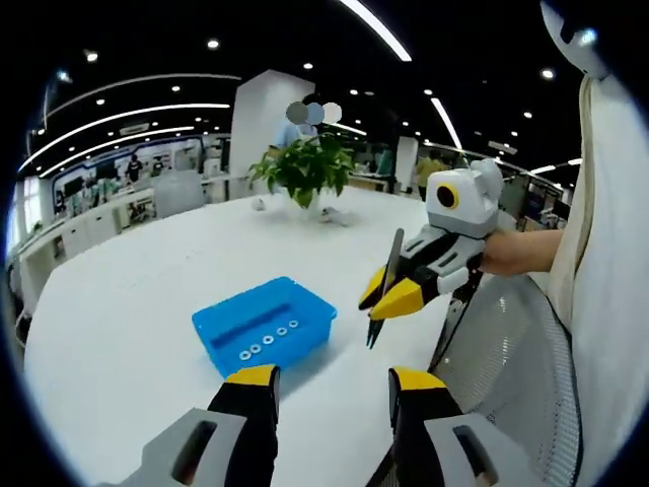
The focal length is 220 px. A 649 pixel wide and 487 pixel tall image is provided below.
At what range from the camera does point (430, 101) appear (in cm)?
291.8

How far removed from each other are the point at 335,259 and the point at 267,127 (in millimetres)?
2923

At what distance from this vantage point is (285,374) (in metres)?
0.238

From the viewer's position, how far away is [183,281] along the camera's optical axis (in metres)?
0.378

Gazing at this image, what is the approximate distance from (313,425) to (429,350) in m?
0.201

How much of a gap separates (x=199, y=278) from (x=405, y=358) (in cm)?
42.9

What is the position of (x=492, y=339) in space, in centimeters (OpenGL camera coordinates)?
(21.5, -10.3, -22.4)

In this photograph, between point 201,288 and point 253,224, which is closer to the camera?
point 201,288

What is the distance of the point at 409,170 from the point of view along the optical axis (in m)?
5.315

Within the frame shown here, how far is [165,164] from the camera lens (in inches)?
120.05

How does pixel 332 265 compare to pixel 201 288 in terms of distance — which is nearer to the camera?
pixel 201 288

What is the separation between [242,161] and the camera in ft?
9.245

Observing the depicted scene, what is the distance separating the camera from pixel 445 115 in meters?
3.182

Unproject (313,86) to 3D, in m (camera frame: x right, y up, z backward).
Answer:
(-0.375, 2.979, -2.654)

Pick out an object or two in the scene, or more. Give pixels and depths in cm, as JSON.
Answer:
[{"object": "tweezers", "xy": [391, 260], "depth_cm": 18.4}]

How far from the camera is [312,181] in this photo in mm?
678

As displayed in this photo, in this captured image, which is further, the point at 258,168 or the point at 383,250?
the point at 258,168

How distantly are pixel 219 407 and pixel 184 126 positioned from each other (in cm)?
526.5
